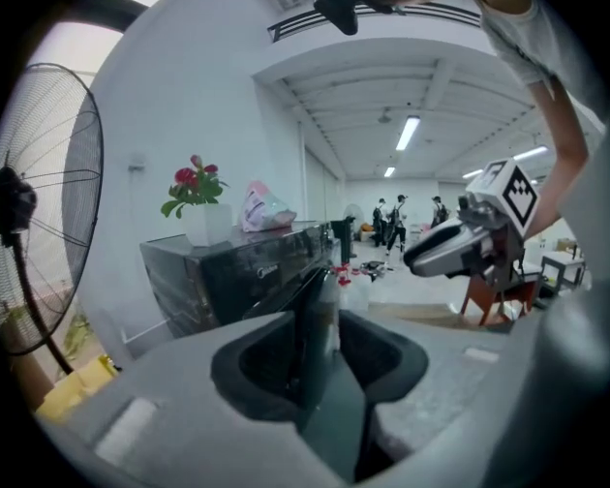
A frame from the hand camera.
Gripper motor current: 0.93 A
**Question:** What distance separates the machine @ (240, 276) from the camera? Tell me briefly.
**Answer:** Roughly 0.19 m from the viewpoint.

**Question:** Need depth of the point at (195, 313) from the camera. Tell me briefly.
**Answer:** Its depth is about 0.18 m.

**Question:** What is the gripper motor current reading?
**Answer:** The gripper motor current is 0.93 A.

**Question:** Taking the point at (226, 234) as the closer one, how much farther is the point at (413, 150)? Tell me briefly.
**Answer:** 2.38 m more distance.

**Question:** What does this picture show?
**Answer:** It shows a fisheye view past a gripper's jaws towards a black appliance with flowers on it, in a white room with people in the background.

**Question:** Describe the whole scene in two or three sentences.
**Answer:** A wide-angle view shows a large white room with a black appliance in front, topped by a white pot of red flowers and a pink and white bag. A large fan stands on the left, and a person's arm is on the right near a gripper device with a black and white square marker. Several people are standing further back under long ceiling lights.

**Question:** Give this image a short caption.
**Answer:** Gripper view of a bright white workroom

